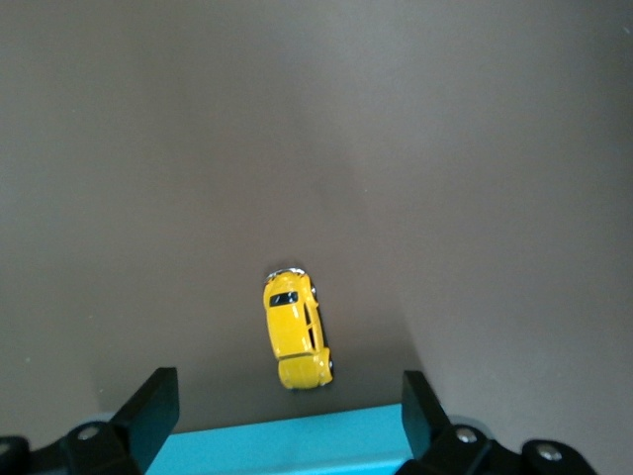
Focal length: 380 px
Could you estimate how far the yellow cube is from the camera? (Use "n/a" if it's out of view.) n/a
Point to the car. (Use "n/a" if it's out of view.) x=297, y=330
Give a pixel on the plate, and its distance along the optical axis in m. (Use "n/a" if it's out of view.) n/a
